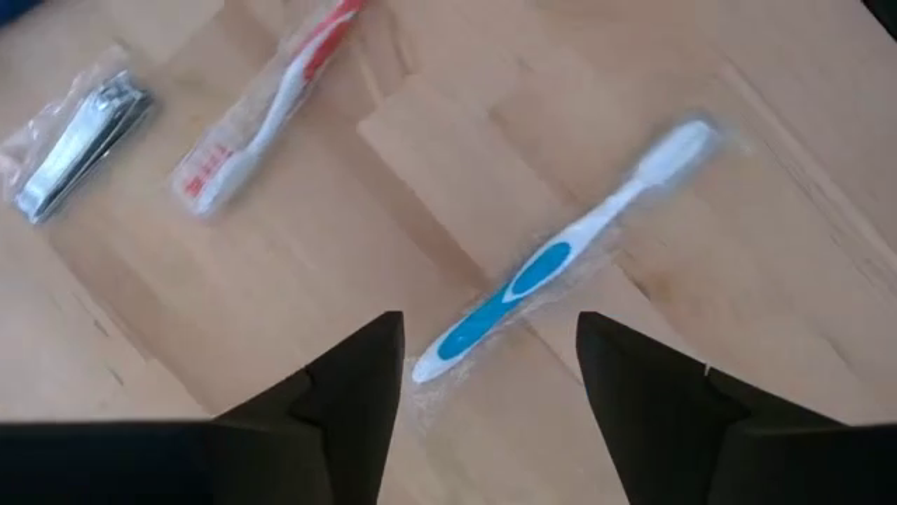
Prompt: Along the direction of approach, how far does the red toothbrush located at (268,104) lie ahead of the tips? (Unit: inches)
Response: 4 in

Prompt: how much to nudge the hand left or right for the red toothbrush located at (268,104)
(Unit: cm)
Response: Left 9 cm

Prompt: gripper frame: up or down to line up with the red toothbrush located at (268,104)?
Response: Up

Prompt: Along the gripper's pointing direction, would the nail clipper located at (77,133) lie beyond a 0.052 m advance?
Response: Yes

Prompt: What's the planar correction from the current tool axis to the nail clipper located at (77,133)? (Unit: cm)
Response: Left 17 cm / up 4 cm

